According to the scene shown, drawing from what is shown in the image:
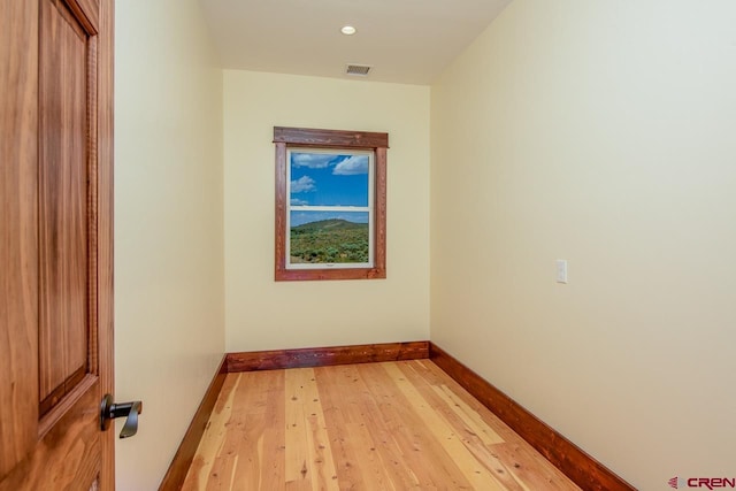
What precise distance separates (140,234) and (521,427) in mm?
2377

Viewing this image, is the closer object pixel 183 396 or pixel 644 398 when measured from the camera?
pixel 644 398

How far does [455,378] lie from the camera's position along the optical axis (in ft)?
10.7

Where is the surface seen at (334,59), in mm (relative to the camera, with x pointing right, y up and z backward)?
(-294, 1615, -3254)

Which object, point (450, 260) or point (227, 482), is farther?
point (450, 260)

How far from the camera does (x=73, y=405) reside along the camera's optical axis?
0.67 m

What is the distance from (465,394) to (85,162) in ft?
9.65

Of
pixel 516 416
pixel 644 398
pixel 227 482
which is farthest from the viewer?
pixel 516 416

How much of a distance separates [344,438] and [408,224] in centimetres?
214

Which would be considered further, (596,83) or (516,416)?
(516,416)

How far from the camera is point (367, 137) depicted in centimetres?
369

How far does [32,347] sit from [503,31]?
2970 millimetres

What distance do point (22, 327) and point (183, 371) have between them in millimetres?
1663

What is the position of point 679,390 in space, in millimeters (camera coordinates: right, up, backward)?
(1220, -568, -1472)

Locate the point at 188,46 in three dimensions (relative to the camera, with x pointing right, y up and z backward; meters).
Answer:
(-1.04, 1.15, -2.16)

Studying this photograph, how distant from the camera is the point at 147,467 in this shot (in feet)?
4.82

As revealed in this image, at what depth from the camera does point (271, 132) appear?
11.6 feet

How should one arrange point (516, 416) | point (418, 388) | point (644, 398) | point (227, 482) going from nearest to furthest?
point (644, 398), point (227, 482), point (516, 416), point (418, 388)

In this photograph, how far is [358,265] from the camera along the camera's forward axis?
12.6ft

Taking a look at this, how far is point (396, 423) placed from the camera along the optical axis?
2.54 metres

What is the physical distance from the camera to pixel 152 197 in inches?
60.7

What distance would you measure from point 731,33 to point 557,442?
198cm

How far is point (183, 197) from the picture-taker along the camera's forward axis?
203cm
